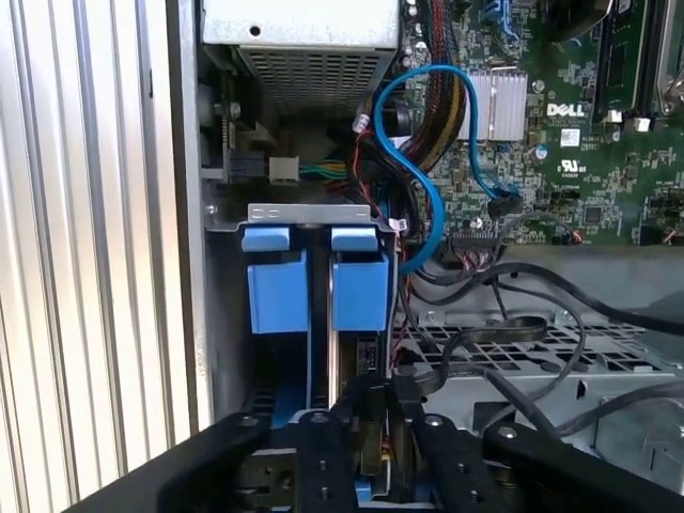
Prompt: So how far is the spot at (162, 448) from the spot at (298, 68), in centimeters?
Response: My estimate is 31.1 cm.

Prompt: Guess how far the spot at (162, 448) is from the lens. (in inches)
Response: Around 13.2 in.

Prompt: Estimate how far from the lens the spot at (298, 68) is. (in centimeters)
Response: About 15.7 cm.

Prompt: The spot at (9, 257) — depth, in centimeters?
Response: 30.0 cm or so.

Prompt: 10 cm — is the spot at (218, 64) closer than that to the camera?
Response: Nope

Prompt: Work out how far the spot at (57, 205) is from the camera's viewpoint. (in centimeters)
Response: I'd estimate 29.5 cm.

